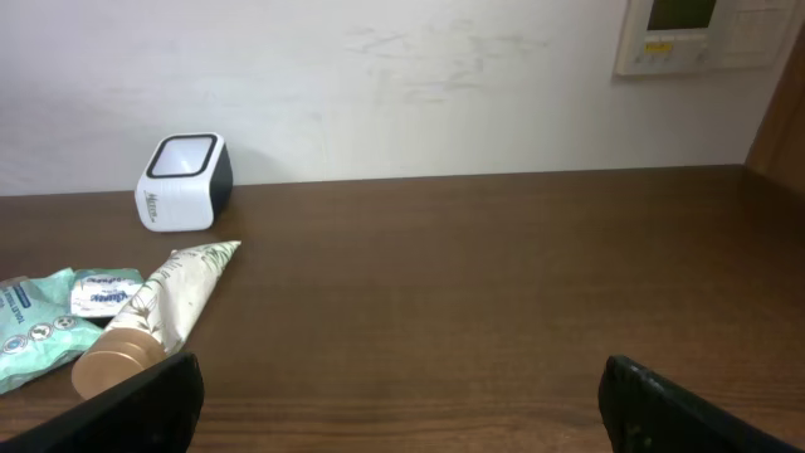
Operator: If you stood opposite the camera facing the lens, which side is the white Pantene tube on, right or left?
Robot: right
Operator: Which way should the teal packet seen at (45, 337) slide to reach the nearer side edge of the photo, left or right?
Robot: left
